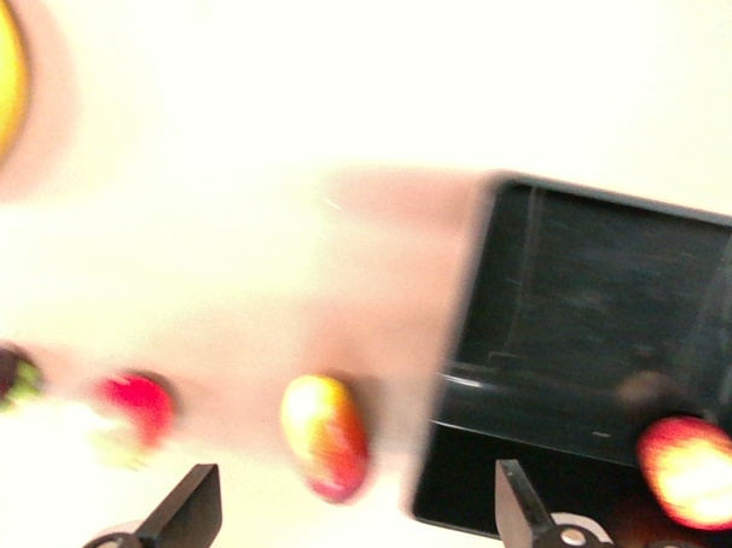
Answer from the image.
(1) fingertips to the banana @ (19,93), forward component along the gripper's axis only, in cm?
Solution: Around 19.8 centimeters to go.
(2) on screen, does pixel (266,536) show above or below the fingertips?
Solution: Pixel (266,536) appears below the fingertips in the camera image.
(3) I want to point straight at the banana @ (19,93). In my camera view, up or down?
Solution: Up, in the camera frame.
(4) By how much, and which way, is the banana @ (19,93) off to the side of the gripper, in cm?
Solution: About 26.4 centimeters left.
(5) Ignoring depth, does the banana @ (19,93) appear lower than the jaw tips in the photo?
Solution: No.
